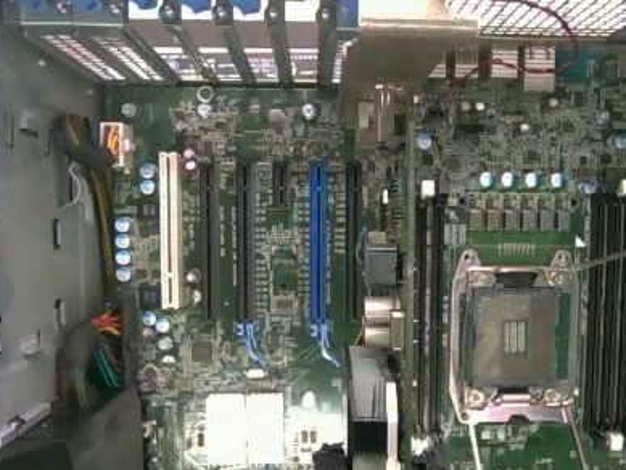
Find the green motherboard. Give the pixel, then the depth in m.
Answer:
(269,303), 0.364 m

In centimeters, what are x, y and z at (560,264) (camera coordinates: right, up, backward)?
(14.5, -1.7, -36.3)

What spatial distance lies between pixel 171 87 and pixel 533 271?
0.231 metres

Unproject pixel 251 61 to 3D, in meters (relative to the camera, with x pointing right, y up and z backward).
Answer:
(-0.029, 0.084, -0.317)

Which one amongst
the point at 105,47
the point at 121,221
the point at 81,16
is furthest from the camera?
the point at 121,221

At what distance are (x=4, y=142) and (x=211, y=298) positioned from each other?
14.2cm

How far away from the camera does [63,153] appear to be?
1.042ft

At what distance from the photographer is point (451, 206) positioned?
1.190 ft

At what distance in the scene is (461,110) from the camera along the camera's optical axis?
36.0 cm

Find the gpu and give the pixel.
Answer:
[374, 440]

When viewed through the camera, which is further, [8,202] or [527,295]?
[527,295]

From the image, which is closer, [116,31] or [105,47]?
[116,31]

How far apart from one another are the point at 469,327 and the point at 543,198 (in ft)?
0.283

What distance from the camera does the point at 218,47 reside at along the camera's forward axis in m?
0.296

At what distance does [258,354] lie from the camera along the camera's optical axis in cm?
36.3

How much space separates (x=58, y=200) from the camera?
312mm

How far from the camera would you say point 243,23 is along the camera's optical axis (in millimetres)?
262

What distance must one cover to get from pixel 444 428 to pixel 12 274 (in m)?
0.244

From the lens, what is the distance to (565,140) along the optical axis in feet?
1.192
